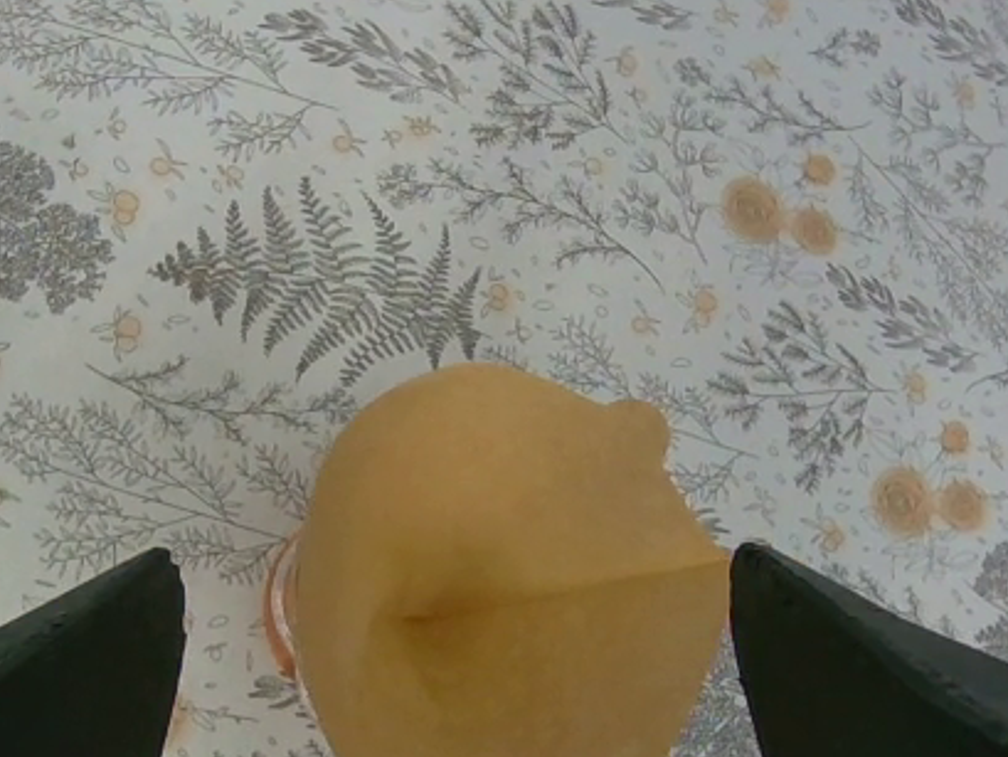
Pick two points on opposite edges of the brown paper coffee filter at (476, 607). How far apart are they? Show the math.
True span ≈ 9.8 cm
Edge pixels: (301, 561), (708, 669)
Span in the image = sqrt((708 - 301)^2 + (669 - 561)^2) = 421 px
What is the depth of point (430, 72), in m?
0.499
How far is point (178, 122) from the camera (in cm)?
45.6
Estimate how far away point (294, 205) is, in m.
0.465
